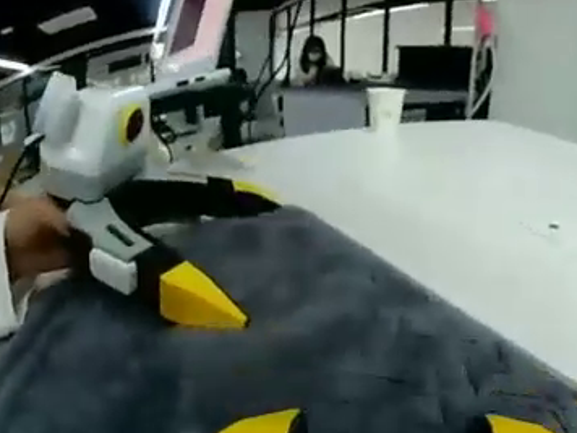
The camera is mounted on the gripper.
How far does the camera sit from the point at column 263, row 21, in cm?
about 664.2 cm
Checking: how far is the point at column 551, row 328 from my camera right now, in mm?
about 133 mm
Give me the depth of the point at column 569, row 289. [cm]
about 15.7 cm
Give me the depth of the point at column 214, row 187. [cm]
about 27.6 cm
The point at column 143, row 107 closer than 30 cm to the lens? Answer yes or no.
yes
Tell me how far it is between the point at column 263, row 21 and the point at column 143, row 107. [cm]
about 767.6 cm
